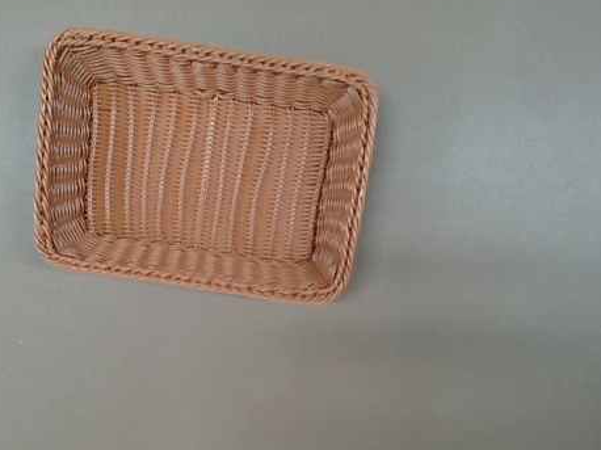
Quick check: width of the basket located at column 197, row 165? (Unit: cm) 24.7 centimetres
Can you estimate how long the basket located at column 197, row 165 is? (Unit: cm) 35.0 centimetres
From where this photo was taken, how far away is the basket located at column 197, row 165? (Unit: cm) 58.9 centimetres
